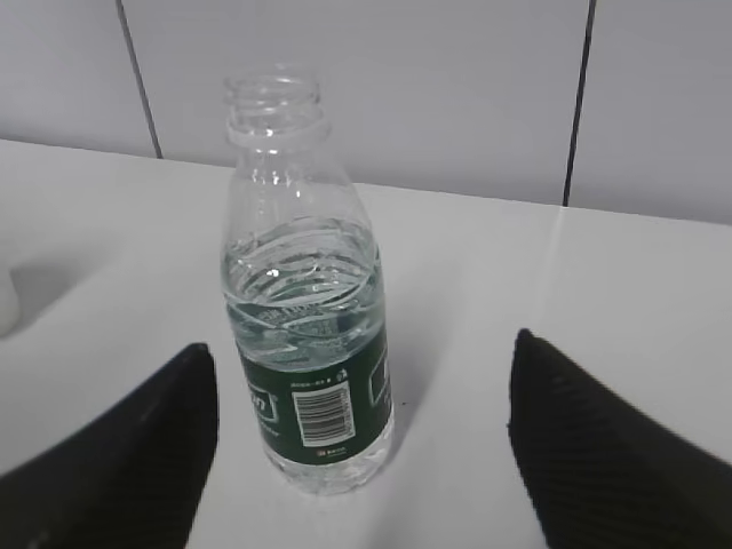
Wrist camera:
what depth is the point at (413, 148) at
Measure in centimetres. I'd estimate 50.0cm.
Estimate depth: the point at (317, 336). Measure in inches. 7.8in or so.
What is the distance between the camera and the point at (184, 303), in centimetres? I'd say 37.8cm.
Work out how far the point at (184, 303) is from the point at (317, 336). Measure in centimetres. It's about 20.8cm.
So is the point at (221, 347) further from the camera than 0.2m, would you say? Yes
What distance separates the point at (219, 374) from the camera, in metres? 0.319m or so.
